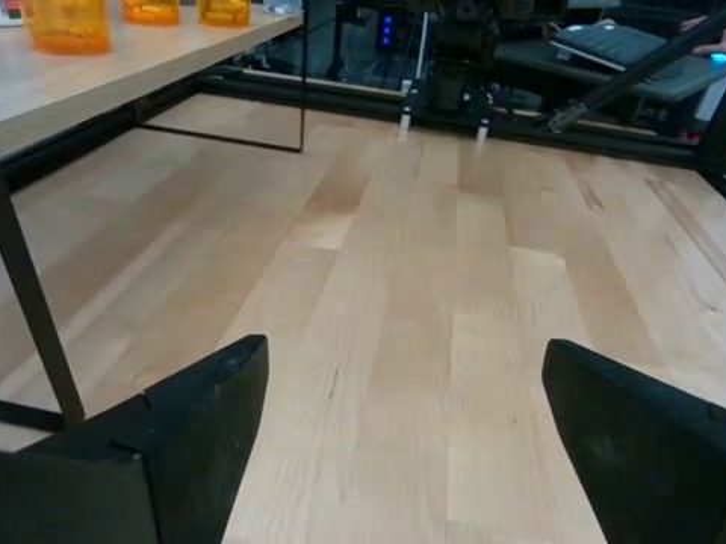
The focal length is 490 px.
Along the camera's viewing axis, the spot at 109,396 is 25.2 cm out.
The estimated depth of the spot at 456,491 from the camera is 23.0 cm.
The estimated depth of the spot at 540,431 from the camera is 26.8 cm.
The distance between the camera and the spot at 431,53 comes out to 64.6 cm.
